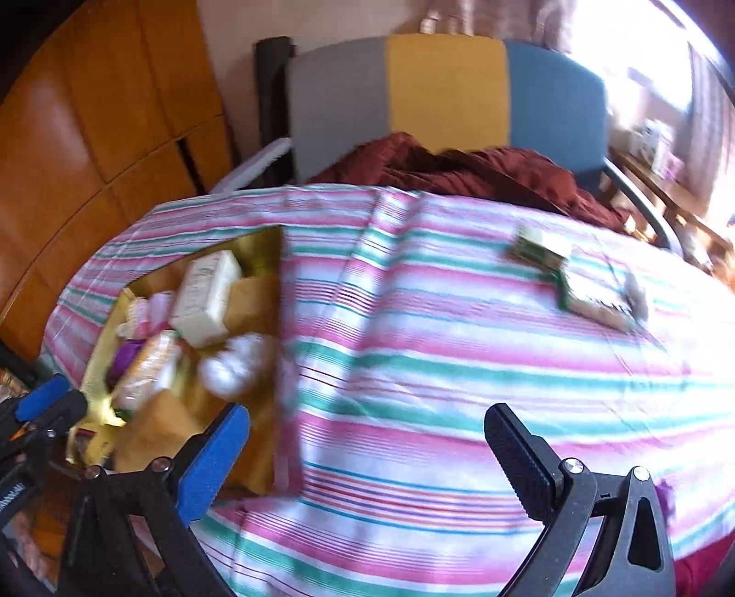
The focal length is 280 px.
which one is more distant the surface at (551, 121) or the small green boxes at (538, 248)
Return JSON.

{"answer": "surface at (551, 121)"}

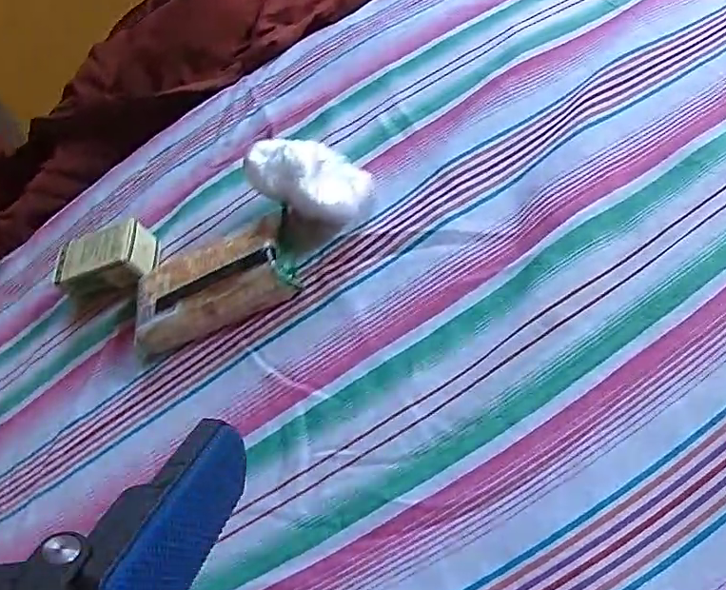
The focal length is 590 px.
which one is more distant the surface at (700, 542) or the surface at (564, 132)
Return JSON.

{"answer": "surface at (564, 132)"}

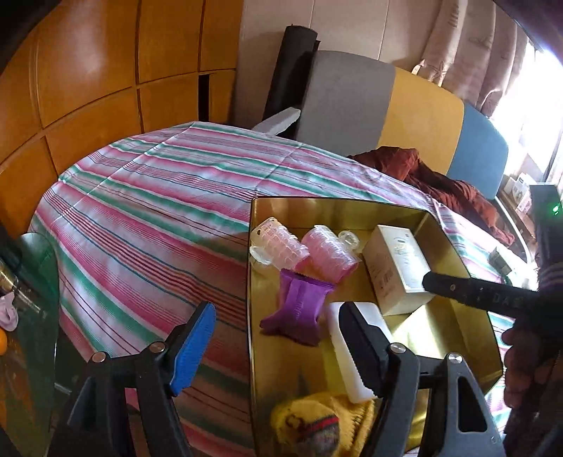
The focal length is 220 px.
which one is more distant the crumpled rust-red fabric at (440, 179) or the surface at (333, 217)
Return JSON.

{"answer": "crumpled rust-red fabric at (440, 179)"}

